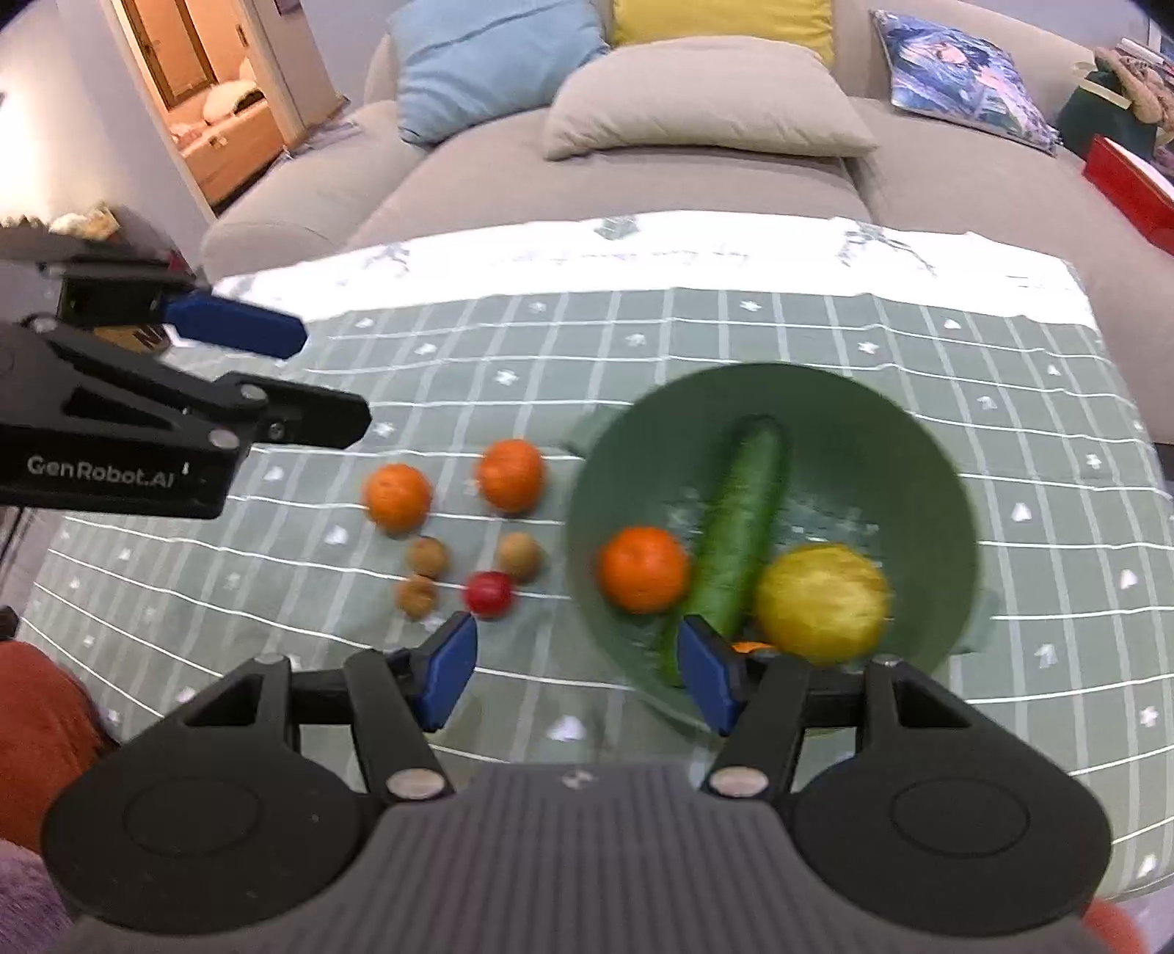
(1) Taking x to grow rightward, would the offset dx = x_object - x_centre for the green plastic bowl at (874, 485) be negative or positive?
Solution: Positive.
(2) If a grasp were aimed at the exact centre of this view, on which side of the gripper would the yellow-green round fruit at (821, 601) be, left or right?
Solution: Right.
(3) To centre the green plastic bowl at (874, 485) in the shot, which way should the camera pan, right or left?
Solution: Right.
(4) If the photo were rotated 180 degrees, would the small brown round fruit at (519, 555) be to the right or left of the yellow-green round fruit at (821, 601)?
Solution: Right.
